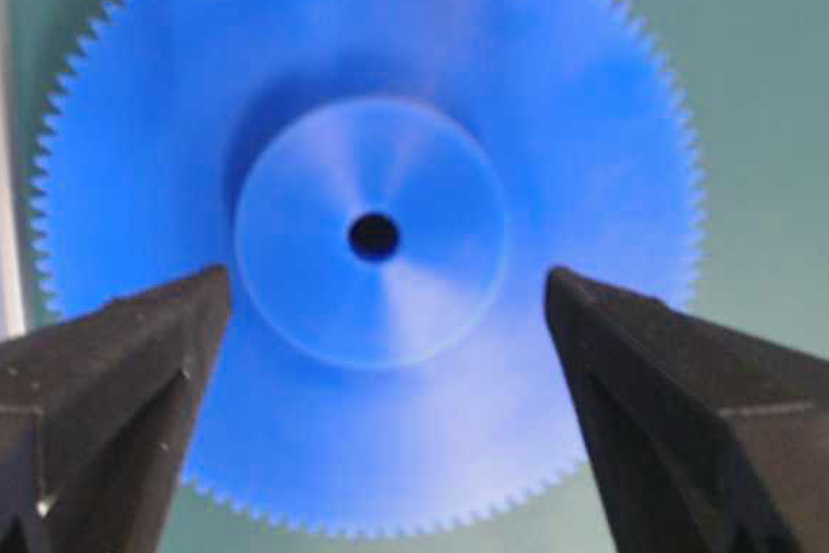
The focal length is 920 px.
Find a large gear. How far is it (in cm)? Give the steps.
Location: (373, 234)
Edges: (36, 223), (698, 223)
Span in the image = 698 - 36 = 662 px
True span ≈ 15.9 cm
Distance from the camera = focal length * true span / span in the image = 920 * 15.9 / 662 = 22.1 cm
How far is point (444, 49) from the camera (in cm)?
21.5
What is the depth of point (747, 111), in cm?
22.9
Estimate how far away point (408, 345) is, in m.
0.218
